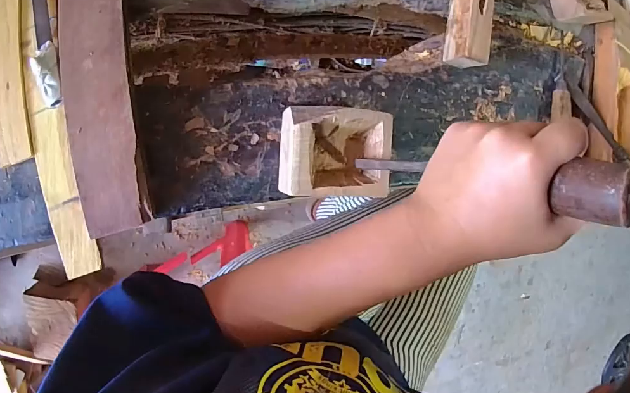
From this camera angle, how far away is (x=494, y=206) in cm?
18.7

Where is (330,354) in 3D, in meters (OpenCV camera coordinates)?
(0.009, 0.099, 0.230)

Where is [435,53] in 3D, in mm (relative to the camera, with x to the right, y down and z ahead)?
(146, -185, 454)

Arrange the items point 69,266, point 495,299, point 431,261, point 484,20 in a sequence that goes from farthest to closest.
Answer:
point 495,299
point 484,20
point 69,266
point 431,261

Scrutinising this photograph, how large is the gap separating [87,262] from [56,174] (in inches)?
3.79

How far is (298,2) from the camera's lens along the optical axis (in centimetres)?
40.8

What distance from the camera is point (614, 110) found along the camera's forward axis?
1.550 feet

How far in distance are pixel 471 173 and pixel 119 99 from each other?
308mm

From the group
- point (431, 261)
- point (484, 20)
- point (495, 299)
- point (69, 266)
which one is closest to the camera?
point (431, 261)

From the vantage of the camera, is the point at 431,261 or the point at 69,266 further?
the point at 69,266

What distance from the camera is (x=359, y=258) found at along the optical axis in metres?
0.233

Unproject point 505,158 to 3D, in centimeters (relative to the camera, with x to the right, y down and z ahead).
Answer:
(9.4, -2.2, 17.8)

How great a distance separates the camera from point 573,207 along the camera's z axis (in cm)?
16.6

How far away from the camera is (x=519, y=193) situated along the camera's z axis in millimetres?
177

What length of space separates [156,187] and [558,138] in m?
0.350

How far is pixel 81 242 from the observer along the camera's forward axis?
34.3 cm

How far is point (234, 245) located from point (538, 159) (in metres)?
0.808

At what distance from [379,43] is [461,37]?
25.5 centimetres

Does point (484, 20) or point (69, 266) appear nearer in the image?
point (69, 266)

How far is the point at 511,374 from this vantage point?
1463 millimetres

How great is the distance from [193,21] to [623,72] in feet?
2.754

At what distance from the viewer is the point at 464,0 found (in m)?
0.401
